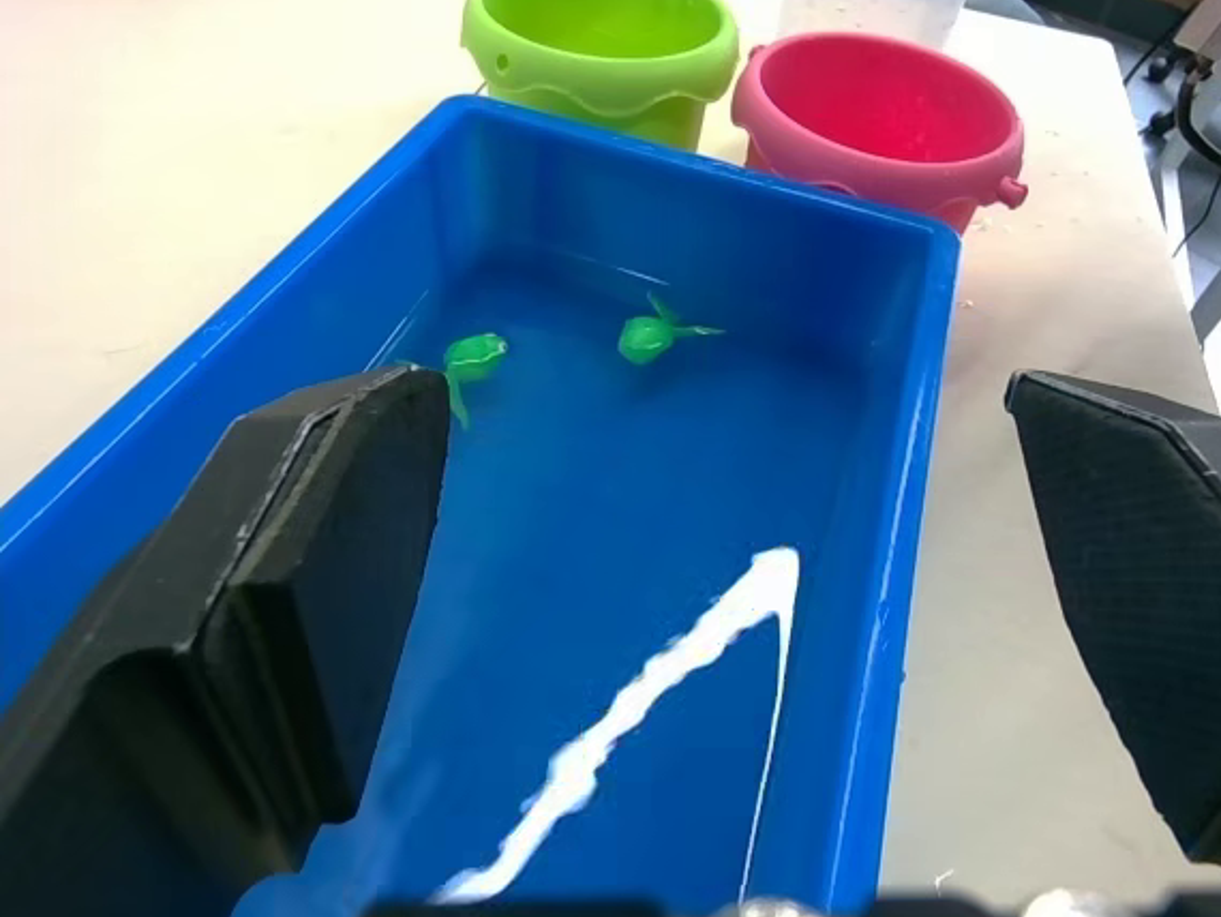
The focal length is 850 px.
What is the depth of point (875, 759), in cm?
12.2
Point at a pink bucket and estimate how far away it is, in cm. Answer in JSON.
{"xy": [849, 112], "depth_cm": 36.9}
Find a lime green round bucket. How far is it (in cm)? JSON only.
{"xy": [564, 20], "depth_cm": 38.1}
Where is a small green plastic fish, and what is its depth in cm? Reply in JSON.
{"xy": [645, 337], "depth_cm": 30.9}
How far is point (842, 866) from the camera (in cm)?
11.7
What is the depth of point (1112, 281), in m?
0.42
